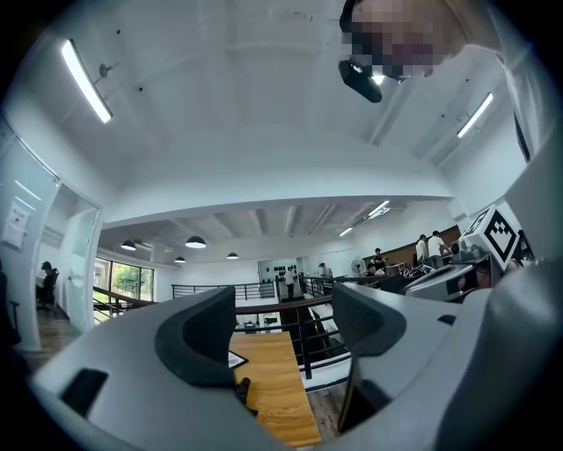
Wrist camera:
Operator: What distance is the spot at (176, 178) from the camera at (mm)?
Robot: 1715 millimeters
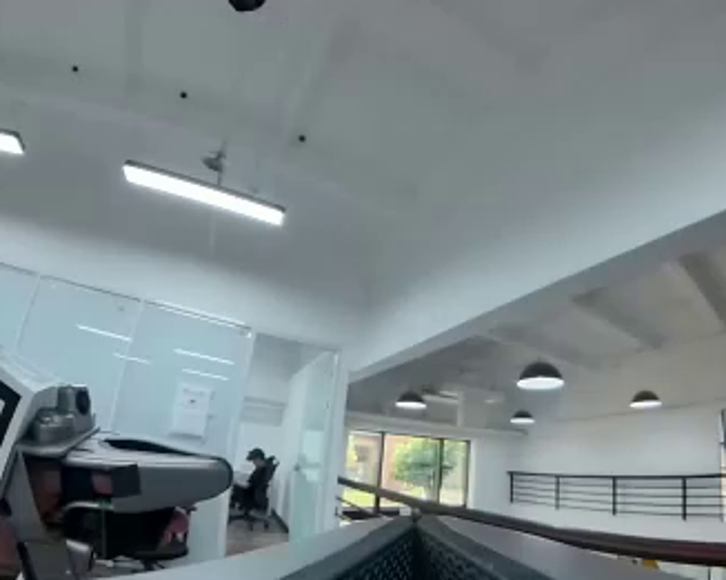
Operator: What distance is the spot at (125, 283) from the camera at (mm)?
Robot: 3135 millimeters
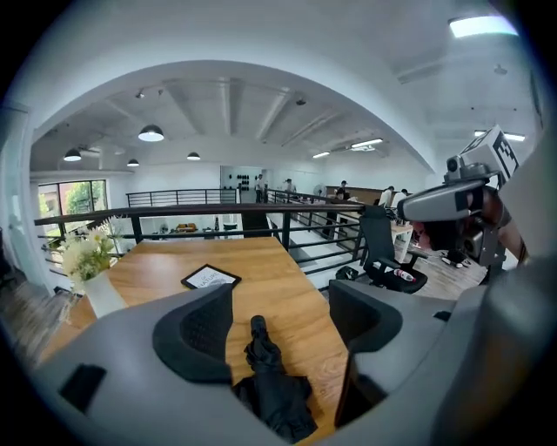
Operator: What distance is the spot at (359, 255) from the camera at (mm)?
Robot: 1871 millimeters
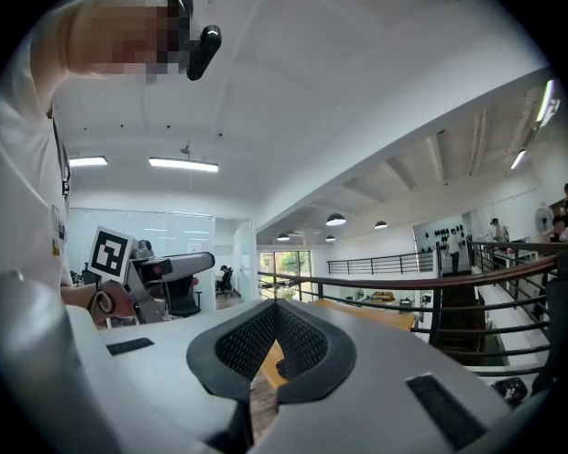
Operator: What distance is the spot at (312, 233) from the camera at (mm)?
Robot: 7122 millimeters
